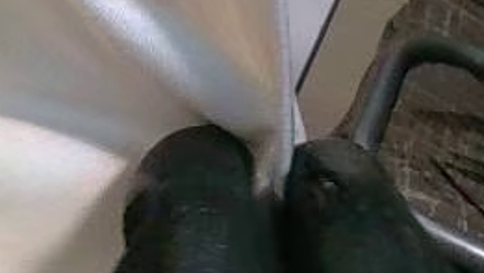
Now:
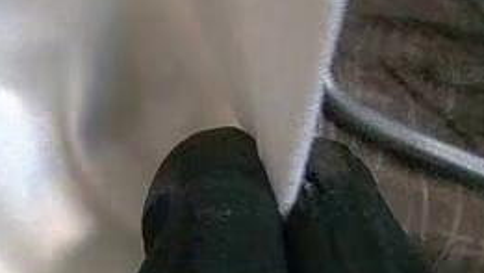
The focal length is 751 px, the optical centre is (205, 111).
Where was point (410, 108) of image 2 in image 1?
[462, 211]
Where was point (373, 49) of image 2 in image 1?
[424, 146]
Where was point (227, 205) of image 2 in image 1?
on the gripper
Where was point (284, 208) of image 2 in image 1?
on the gripper
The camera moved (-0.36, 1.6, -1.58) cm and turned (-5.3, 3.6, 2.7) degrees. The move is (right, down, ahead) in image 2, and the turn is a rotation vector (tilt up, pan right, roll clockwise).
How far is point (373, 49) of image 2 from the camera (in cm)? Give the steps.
In image 1: (424, 146)
Lens distortion: small
Corrected for the turn = (424, 146) rotated by (5.3, -3.6, -2.7) degrees = (374, 67)
Parallax in y = 67 - 49 = 18 px
Pixels from centre = 67 - 111 = -44 px
Depth = (focal length * move down - pixels from centre * move ahead) / parallax = (751 * 1.6 - (-44) * (-1.58)) / 18 = (1201.6 - 69.52) / 18 = 1132.08 / 18 = 62.9 cm
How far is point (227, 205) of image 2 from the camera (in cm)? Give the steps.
In image 1: it moves with the camera, so can't triangulate
Depth ≈ 6.9 cm
